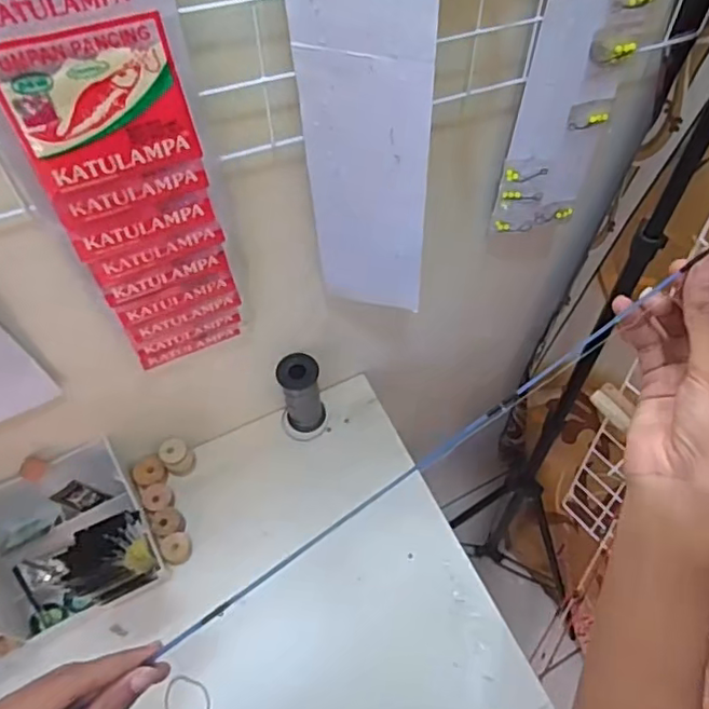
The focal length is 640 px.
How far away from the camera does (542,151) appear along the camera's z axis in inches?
24.22

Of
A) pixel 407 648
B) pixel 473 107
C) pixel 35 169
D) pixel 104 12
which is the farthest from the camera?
pixel 407 648

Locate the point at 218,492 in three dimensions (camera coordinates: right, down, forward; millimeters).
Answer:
(-158, 163, 799)

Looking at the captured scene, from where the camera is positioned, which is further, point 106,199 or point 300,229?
point 300,229

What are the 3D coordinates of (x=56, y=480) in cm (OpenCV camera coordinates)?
(-30.8, 13.0, 72.3)

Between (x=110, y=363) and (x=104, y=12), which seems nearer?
(x=104, y=12)

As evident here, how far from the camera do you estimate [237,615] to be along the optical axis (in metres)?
0.71

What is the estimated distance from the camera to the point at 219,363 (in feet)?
2.34

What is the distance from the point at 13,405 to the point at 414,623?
18.16 inches

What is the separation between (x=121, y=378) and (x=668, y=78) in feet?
2.14

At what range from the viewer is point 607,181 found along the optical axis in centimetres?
78.8

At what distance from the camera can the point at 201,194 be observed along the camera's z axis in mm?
489

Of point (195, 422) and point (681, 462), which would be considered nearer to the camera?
point (681, 462)

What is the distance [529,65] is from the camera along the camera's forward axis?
1.746 feet

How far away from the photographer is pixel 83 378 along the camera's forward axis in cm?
64.4

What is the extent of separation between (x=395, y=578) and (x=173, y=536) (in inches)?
10.03

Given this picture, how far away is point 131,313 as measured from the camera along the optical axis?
56.4cm

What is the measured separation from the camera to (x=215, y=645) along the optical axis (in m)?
0.70

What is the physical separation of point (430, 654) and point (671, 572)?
17.98 inches

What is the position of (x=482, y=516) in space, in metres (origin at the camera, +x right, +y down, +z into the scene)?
(0.289, 0.356, 1.400)

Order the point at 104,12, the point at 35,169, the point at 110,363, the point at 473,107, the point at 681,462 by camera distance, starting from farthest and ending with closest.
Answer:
the point at 110,363 > the point at 473,107 > the point at 35,169 > the point at 104,12 > the point at 681,462

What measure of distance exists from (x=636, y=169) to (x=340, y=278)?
1.221ft

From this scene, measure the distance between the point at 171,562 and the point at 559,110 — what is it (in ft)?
2.06
